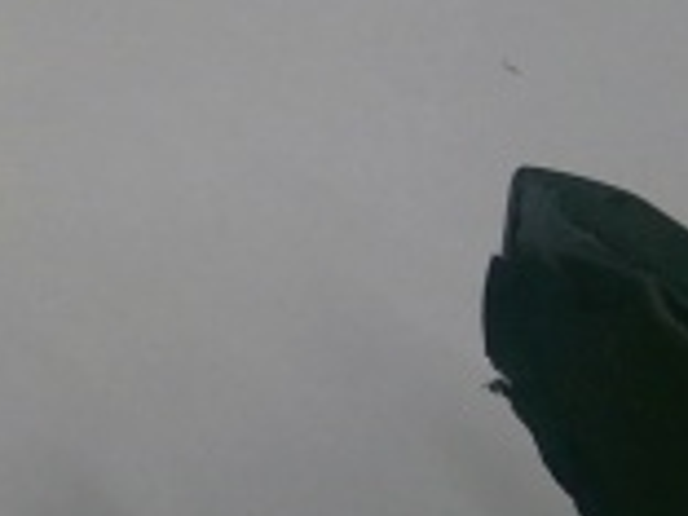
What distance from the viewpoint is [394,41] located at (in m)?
0.231

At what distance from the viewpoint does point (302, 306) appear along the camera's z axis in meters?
0.180

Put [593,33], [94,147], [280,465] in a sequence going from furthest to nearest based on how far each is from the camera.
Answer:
[593,33]
[94,147]
[280,465]

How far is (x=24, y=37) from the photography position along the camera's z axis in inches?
8.47

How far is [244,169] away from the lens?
0.199 m

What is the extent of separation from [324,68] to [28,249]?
8.2 cm

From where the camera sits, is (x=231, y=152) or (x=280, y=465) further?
(x=231, y=152)

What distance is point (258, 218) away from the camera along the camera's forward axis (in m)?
0.191

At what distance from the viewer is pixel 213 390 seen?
16.6 centimetres

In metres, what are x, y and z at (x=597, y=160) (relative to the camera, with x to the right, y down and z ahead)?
(0.051, -0.021, 0.215)

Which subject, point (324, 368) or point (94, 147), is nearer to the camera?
point (324, 368)

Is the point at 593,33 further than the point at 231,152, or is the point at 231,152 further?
the point at 593,33

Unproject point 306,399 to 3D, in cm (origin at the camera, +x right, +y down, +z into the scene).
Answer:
(-0.7, 2.4, 16.8)

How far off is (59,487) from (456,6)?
153mm

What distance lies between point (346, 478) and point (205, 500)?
0.90 inches

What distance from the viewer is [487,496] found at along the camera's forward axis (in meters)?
0.163

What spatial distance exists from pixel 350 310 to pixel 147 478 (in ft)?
0.161

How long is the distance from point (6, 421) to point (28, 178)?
0.055 m

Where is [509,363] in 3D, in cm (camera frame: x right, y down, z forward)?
(1.6, 1.1, 10.5)

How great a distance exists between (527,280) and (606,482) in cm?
2.0

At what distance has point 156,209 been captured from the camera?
188mm

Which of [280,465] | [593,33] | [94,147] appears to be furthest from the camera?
[593,33]

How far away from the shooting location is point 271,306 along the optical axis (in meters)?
0.178
